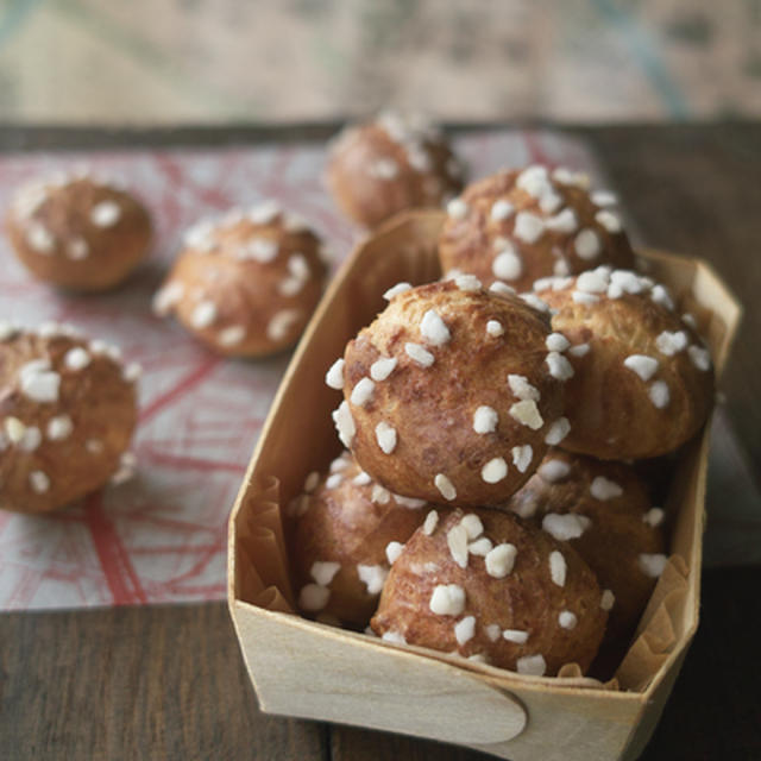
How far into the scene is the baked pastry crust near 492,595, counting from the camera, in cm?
Approx. 29.7 centimetres.

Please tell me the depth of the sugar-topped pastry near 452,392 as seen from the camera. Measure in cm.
Approx. 30.1 centimetres.

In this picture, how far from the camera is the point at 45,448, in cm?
Approx. 36.2 centimetres.

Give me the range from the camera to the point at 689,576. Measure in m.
Approx. 0.306 metres.

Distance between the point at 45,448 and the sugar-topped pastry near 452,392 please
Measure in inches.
Approx. 4.6 inches.

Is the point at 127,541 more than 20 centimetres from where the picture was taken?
Yes.

